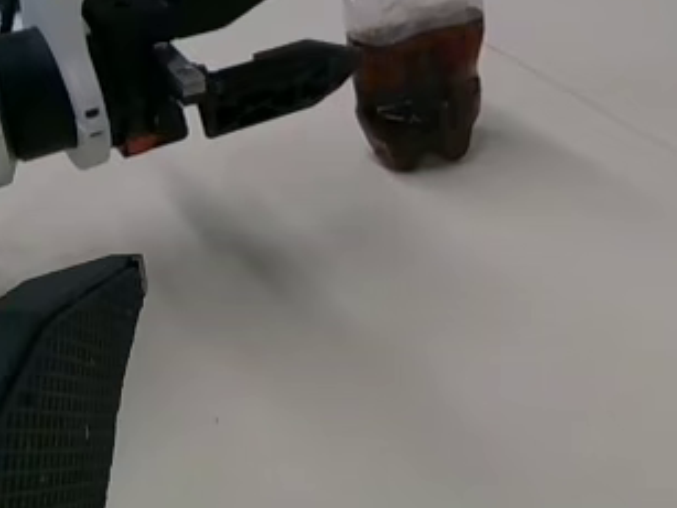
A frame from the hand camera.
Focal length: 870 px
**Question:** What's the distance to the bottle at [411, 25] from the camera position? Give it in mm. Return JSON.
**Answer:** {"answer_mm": 386}

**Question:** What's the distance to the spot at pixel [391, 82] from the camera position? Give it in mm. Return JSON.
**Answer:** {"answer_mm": 403}

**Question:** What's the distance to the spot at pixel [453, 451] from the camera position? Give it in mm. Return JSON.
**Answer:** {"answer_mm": 290}

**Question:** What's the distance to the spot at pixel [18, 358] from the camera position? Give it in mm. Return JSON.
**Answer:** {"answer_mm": 70}

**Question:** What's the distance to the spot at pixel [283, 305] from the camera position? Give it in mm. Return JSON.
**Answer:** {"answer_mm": 356}

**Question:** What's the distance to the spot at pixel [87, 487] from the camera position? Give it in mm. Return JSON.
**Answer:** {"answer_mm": 83}

